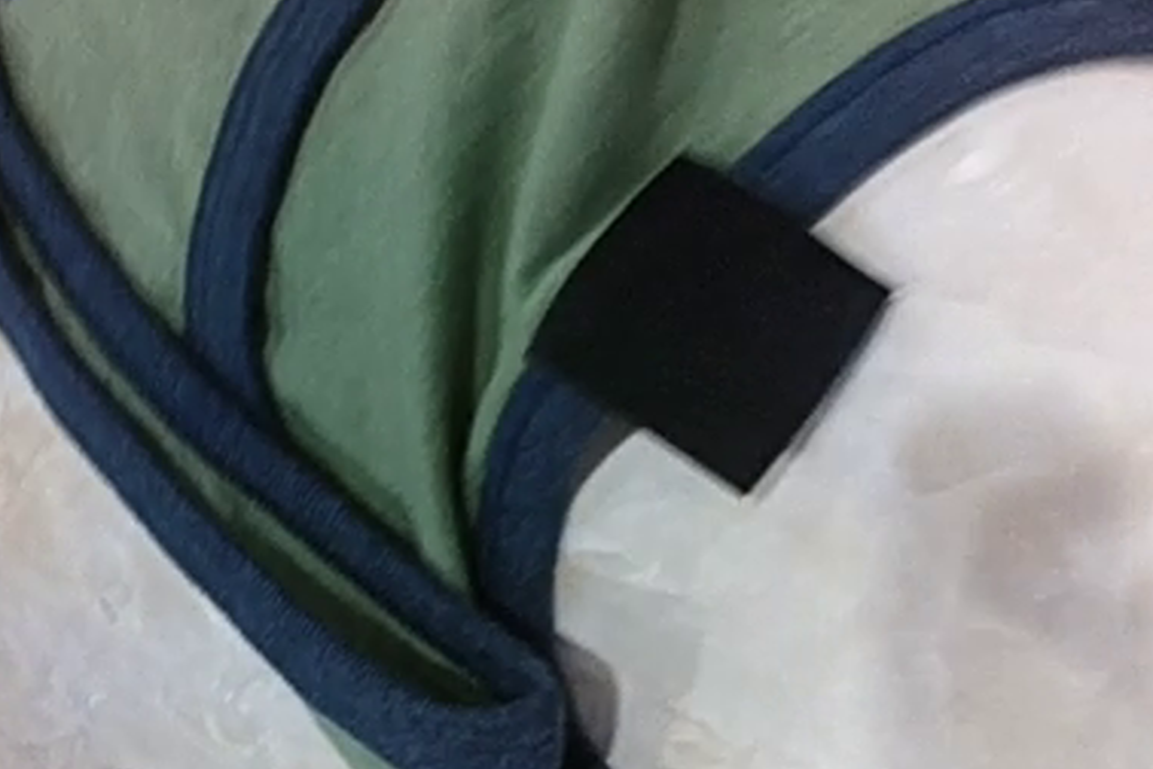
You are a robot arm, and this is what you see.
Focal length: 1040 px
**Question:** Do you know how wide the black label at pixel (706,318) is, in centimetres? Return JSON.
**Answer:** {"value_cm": 4.1}

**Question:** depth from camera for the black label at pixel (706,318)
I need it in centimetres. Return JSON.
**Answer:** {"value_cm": 15.1}

